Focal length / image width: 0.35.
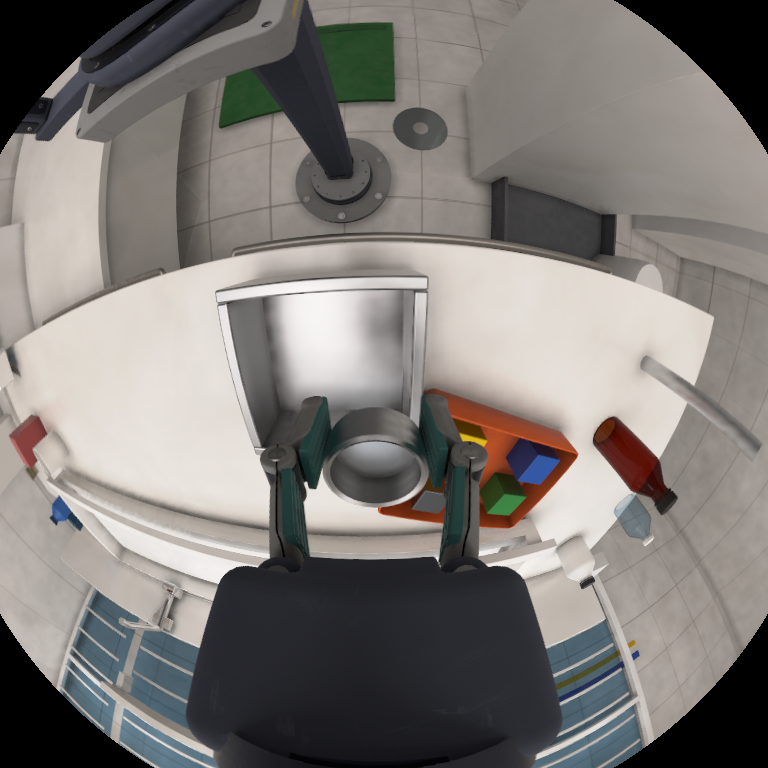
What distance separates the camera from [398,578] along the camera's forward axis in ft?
0.155

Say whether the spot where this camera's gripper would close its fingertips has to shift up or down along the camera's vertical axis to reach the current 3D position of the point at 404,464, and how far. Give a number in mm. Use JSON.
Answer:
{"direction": "down", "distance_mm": 27}

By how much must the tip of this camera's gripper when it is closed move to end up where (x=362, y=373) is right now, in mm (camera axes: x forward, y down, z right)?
(127, -33, -16)

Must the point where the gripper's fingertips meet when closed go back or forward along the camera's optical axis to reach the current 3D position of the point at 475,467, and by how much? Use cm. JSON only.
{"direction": "back", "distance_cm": 4.2}

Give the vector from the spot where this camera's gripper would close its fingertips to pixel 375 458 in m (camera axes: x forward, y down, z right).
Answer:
(0.023, 0.022, 0.000)

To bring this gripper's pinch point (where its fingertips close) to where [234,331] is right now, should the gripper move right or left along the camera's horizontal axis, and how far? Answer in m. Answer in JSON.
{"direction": "left", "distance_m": 0.106}

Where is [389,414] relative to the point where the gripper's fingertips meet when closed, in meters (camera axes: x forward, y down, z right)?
(0.005, -0.007, 0.008)

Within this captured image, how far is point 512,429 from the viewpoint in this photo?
25.6 centimetres

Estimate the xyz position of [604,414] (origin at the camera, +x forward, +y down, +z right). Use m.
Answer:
(0.309, 0.046, 0.331)

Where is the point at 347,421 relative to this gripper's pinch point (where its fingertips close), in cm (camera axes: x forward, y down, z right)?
(0.5, -0.3, -1.4)

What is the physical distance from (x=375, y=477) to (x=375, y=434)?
0.182 feet

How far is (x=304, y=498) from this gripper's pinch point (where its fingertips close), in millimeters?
49

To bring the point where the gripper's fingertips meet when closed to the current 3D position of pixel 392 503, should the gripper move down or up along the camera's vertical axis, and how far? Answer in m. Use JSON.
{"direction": "down", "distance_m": 0.047}

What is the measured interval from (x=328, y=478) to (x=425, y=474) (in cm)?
5.1

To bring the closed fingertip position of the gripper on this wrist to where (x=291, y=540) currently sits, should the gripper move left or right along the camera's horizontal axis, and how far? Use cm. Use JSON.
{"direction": "left", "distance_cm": 2.3}

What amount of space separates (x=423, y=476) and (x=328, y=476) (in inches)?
1.97

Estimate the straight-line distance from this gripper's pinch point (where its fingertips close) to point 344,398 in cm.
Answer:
14.4

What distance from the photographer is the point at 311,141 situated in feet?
1.344

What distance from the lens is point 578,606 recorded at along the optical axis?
46.4 centimetres

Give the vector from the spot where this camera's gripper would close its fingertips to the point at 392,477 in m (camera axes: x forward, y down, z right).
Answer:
(0.028, 0.036, 0.010)
